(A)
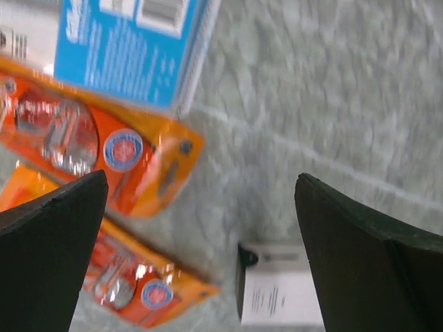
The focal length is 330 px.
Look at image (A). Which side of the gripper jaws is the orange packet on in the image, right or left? left
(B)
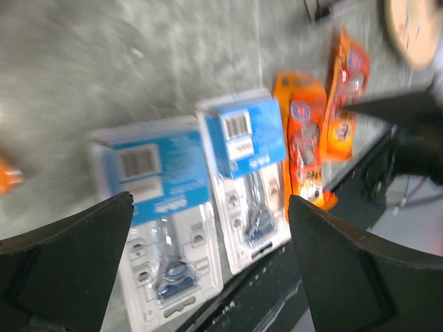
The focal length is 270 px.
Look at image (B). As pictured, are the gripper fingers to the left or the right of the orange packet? left
